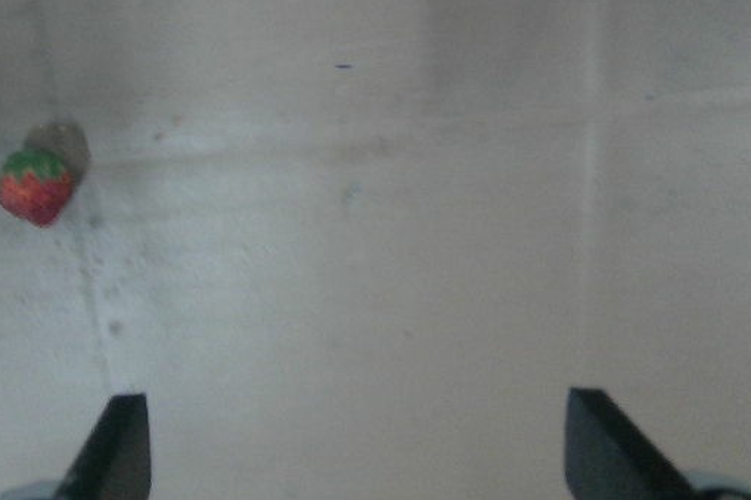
How far should the end effector advance along its axis to be level with the red strawberry?
(A) 41 cm
(B) 24 cm
(C) 8 cm
(D) 14 cm
D
Give the up/down error between the gripper's forward axis and the red strawberry, measured in the wrist camera view.
(A) down: 3 cm
(B) up: 3 cm
B
How much do the fingers need to go left or right to get in line with the red strawberry?
(A) right: 13 cm
(B) left: 13 cm
B
